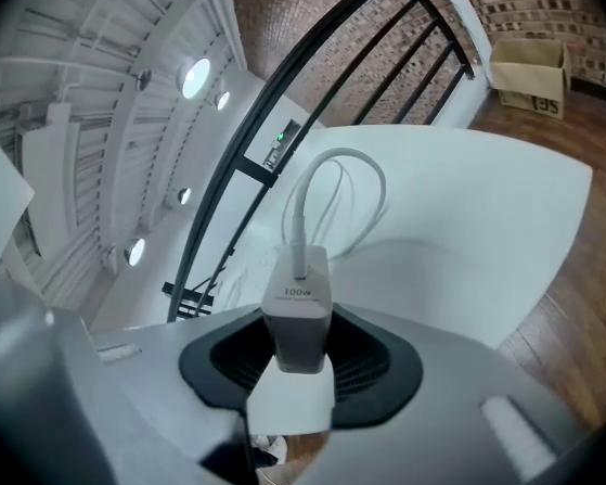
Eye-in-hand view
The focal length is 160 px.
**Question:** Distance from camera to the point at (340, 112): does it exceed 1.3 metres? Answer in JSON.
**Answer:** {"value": true}

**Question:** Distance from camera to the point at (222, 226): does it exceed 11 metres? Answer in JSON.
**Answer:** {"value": false}

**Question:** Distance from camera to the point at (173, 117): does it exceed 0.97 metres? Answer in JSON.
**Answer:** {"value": true}

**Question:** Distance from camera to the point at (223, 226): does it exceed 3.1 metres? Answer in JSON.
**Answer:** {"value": true}

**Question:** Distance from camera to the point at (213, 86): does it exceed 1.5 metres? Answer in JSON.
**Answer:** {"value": true}

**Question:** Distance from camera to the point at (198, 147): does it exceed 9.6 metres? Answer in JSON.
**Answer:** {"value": false}

